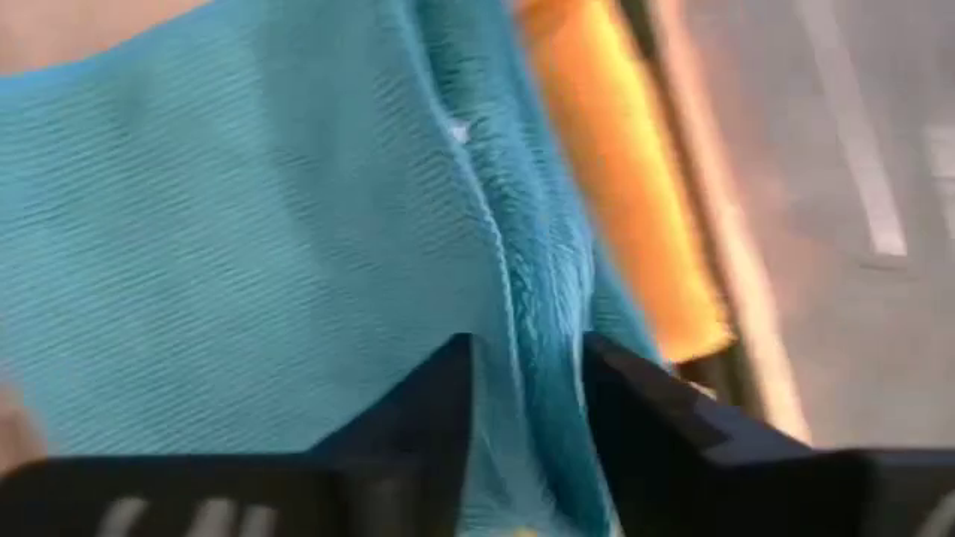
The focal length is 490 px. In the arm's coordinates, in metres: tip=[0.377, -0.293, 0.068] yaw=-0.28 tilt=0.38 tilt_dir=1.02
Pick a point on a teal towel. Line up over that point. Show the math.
Teal towel: at (255, 224)
Spot straight below the gripper: (530, 352)
Offset right in the image ≈ -0.066 m
Offset up in the image ≈ 0.029 m
Image right, in the arm's axes = (cos(yaw), sin(yaw)) = (cos(-0.28), sin(-0.28)) = (0.961, -0.276)
Image up, in the arm's axes = (-sin(yaw), cos(yaw)) = (0.276, 0.961)
Move = offset right * image right + offset up * image up = -0.066 * (0.961, -0.276) + 0.029 * (0.276, 0.961) = (-0.055, 0.046) m
Goal = tip + move = (0.377, -0.293) + (-0.055, 0.046) = (0.322, -0.247) m
Distance to move = sqrt((-0.055)^2 + 0.046^2) = 0.072 m
Already lined up (within 0.02 m)? 0.072 >= 0.02, so no
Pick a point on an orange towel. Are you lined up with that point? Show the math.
Orange towel: at (620, 164)
Spot straight below the gripper: (530, 352)
Offset right in the image ≈ 0.024 m
Offset up in the image ≈ 0.044 m
Image right, in the arm's axes = (cos(yaw), sin(yaw)) = (cos(-0.28), sin(-0.28)) = (0.961, -0.276)
Image up, in the arm's axes = (-sin(yaw), cos(yaw)) = (0.276, 0.961)
Move = offset right * image right + offset up * image up = 0.024 * (0.961, -0.276) + 0.044 * (0.276, 0.961) = (0.035, 0.036) m
Goal = tip + move = (0.377, -0.293) + (0.035, 0.036) = (0.412, -0.257) m
Distance to move = sqrt(0.035^2 + 0.036^2) = 0.050 m
Lined up (within 0.02 m)? 0.050 >= 0.02, so no
